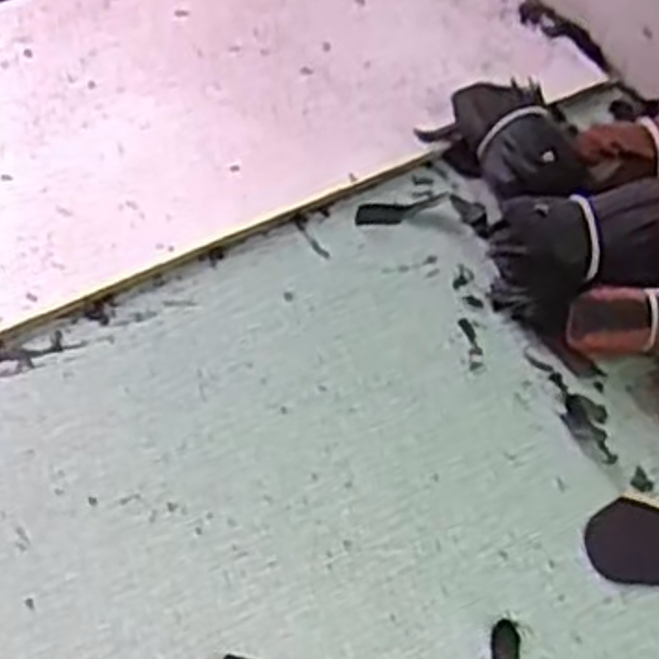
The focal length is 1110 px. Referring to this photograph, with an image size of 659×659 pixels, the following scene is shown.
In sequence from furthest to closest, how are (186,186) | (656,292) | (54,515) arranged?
(186,186)
(656,292)
(54,515)

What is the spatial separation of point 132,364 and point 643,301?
0.232m

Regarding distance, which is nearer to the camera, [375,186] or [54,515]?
[54,515]

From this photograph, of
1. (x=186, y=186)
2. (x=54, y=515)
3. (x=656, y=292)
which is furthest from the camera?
(x=186, y=186)

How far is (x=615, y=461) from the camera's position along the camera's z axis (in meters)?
0.488

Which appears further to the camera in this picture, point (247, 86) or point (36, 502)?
point (247, 86)

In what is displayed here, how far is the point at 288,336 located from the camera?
524 millimetres

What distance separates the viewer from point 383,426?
1.628ft

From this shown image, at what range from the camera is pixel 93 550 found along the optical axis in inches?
17.84

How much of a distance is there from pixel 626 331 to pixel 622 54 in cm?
18.9

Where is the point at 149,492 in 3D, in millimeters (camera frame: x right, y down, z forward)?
(-78, 70, 469)

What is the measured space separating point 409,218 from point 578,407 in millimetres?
132

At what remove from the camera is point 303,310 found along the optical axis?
1.753ft

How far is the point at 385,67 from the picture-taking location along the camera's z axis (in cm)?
61.9

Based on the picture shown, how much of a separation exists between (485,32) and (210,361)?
258 mm

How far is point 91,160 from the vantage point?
578mm

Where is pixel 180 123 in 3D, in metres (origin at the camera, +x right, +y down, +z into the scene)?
(-0.078, -0.106, 0.597)

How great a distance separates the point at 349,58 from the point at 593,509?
0.286 metres

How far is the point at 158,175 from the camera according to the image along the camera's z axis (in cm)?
57.4

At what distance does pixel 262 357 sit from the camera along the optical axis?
515mm

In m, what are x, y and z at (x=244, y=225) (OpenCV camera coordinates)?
(-0.043, -0.051, 0.561)

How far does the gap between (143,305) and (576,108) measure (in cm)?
25.7
